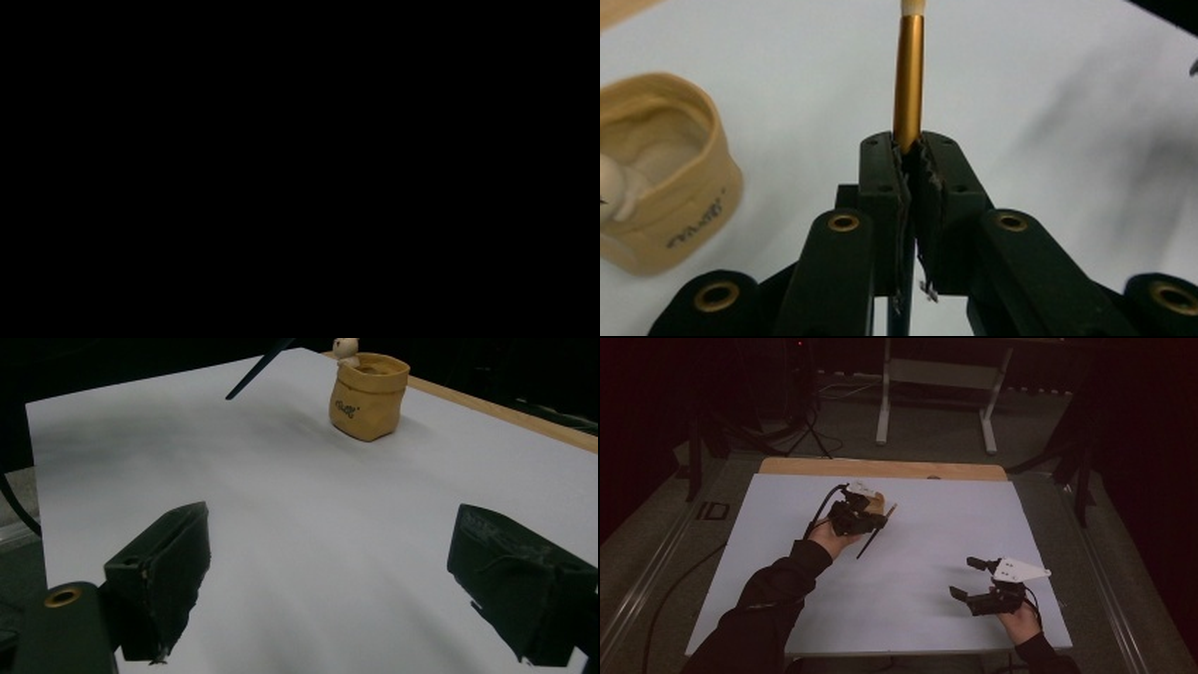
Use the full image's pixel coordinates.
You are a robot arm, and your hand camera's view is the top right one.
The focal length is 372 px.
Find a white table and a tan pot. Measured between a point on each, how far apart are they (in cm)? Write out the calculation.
White table: pixel (1056, 119), depth ~ 30.9 cm
Tan pot: pixel (648, 196), depth ~ 15.0 cm
Gap across the image ~ 25.0 cm
Depth gap = 30.9 - 15.0 = 15.9 cm
Distance = sqrt(gap across the image**2 + depth gap**2) = sqrt(25.0**2 + 15.9**2) = 29.6 cm
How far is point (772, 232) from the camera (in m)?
0.23
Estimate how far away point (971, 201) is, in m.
0.07
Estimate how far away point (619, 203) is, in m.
0.14
